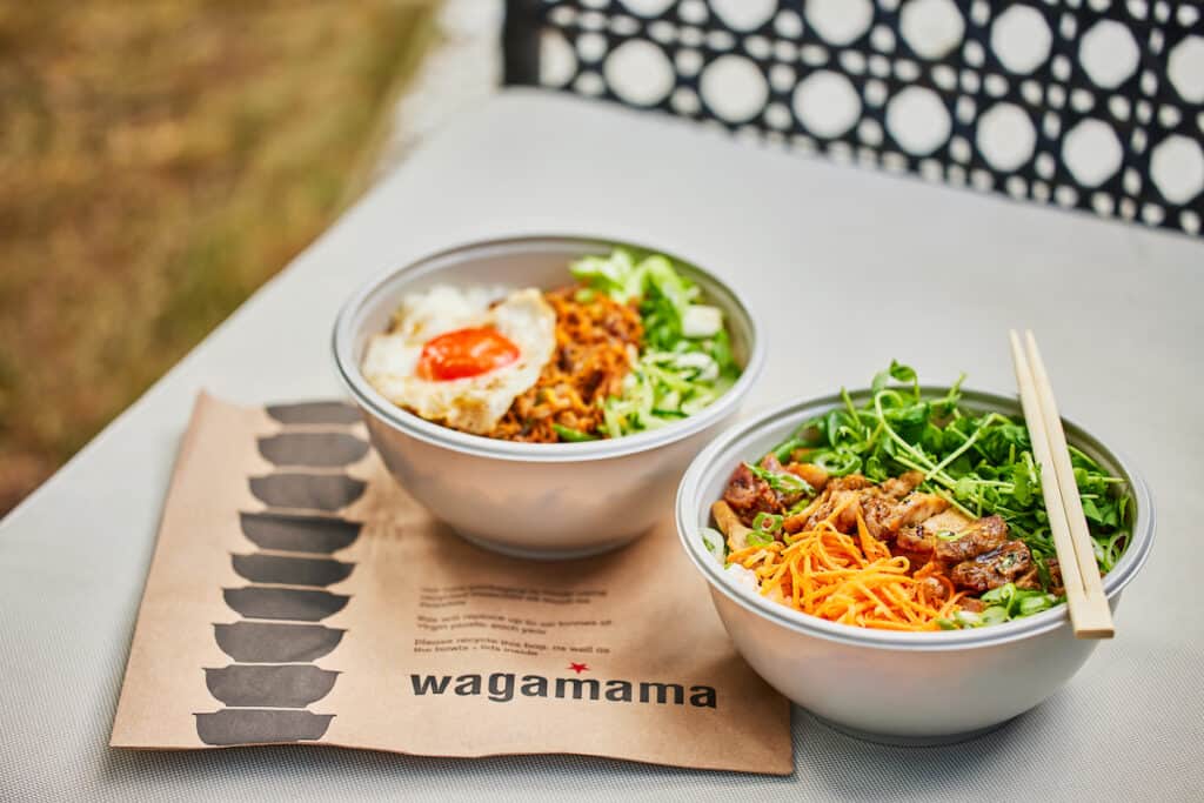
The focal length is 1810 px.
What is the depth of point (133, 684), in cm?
71.1
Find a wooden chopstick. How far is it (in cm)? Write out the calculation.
Location: (1061, 494)
Endpoints: (1012, 330), (1097, 636)
Size in the image = √((1097 − 1012)² + (636 − 330)²) = 318 px
Physical size ≈ 11.8 cm
Depth = focal length × physical size ÷ size in the image = 1810 × 11.8 ÷ 318 = 67.2 cm
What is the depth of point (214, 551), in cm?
79.4
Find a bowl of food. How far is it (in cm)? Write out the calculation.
Location: (901, 555)
Endpoints: (681, 526), (1124, 584)
Size in the image = √((1124 − 681)² + (584 − 526)²) = 447 px
Physical size ≈ 16.9 cm
Depth = focal length × physical size ÷ size in the image = 1810 × 16.9 ÷ 447 = 68.4 cm
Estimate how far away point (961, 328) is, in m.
0.95
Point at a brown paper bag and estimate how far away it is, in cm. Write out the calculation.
Location: (414, 621)
Endpoints: (154, 559), (786, 708)
Size in the image = √((786 − 154)² + (708 − 559)²) = 649 px
Physical size ≈ 26.8 cm
Depth = focal length × physical size ÷ size in the image = 1810 × 26.8 ÷ 649 = 74.7 cm
